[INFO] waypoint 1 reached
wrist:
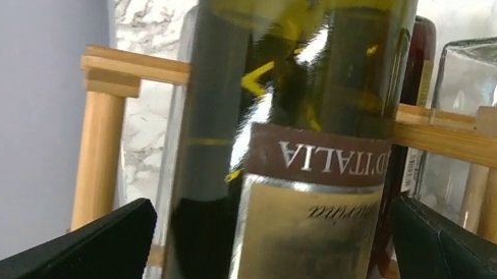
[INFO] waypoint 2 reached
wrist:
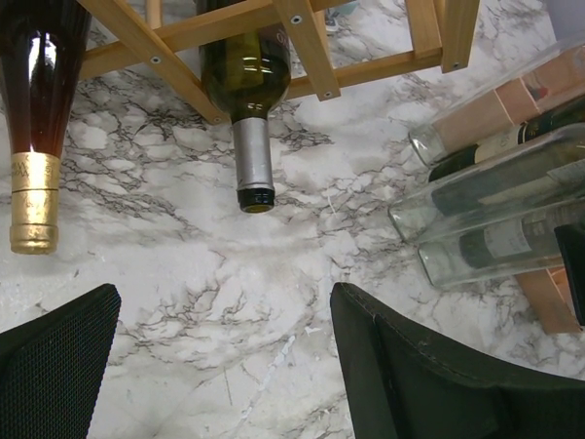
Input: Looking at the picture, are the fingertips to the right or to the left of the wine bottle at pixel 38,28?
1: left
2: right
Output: 2
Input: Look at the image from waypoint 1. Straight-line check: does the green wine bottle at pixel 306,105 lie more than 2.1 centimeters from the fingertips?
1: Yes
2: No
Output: 1
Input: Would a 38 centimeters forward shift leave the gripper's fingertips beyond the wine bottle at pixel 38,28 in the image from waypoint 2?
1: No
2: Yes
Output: 2
